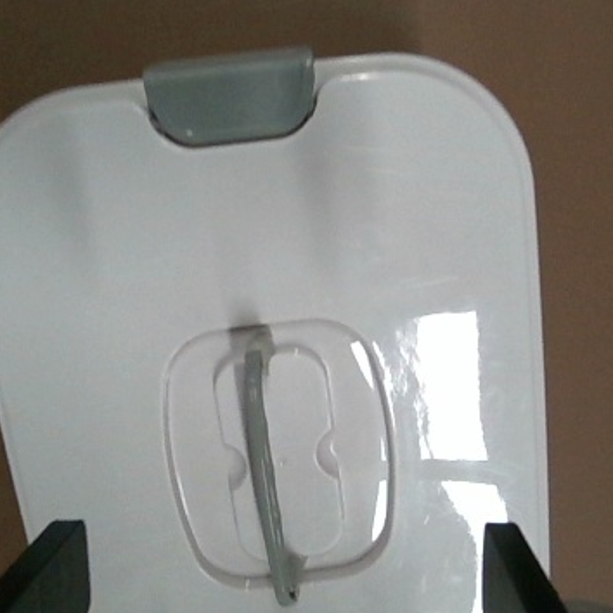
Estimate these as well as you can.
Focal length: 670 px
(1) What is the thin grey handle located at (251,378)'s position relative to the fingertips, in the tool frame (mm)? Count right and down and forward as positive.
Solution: [-22, -24, 119]
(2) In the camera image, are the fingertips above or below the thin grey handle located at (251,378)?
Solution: below
